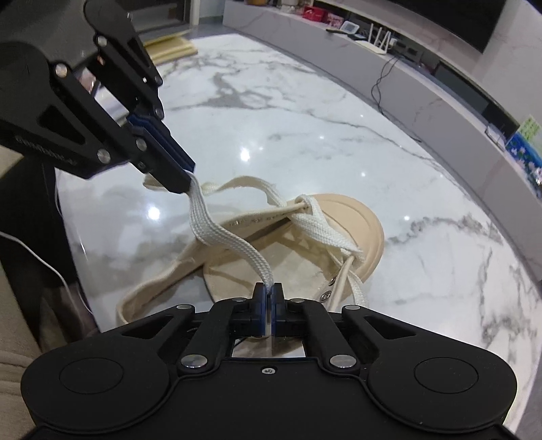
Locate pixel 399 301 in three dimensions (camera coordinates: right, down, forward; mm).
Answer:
(141, 80, 240)

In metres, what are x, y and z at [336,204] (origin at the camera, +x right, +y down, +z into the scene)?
(0.060, -0.021, 0.219)

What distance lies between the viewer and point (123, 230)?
0.767ft

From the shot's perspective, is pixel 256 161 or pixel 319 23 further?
pixel 319 23

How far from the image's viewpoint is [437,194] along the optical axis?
35.4 cm

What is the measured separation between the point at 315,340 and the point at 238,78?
50.4 cm

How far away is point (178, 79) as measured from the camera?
416 millimetres

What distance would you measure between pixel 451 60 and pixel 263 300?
1767mm

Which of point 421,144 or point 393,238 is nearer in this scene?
point 393,238

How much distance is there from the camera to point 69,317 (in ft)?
0.955

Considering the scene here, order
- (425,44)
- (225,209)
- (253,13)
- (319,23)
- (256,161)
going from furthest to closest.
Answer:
1. (253,13)
2. (319,23)
3. (425,44)
4. (256,161)
5. (225,209)

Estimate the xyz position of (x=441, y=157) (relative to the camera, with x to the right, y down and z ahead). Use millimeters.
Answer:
(1006, -409, 1194)

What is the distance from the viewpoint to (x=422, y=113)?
3.794ft

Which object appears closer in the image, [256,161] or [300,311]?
[300,311]

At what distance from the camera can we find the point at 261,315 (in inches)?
3.94

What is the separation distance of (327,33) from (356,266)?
5.891ft

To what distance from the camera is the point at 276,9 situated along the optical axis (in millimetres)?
1564

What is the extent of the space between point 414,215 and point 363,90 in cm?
143.7

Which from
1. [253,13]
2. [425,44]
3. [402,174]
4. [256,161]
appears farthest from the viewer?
[253,13]

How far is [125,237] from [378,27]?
6.182 feet

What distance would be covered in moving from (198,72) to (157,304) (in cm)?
46.9

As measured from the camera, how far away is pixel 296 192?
297mm

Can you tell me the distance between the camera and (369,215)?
0.215 meters
